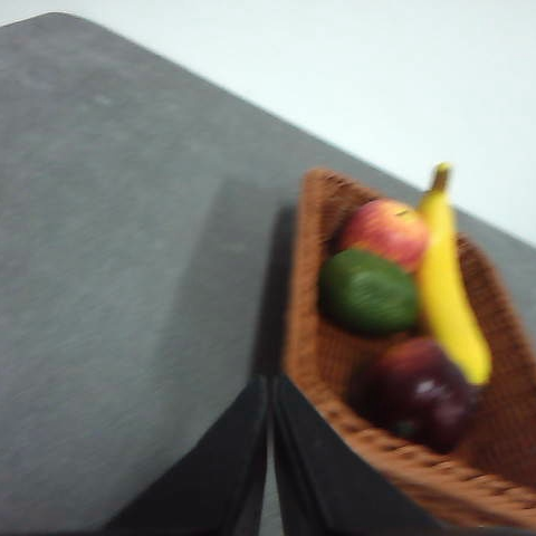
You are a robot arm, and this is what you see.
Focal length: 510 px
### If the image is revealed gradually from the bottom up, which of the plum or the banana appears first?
the plum

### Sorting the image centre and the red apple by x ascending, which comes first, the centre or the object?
the centre

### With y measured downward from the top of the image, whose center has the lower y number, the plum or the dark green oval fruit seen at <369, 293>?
the dark green oval fruit

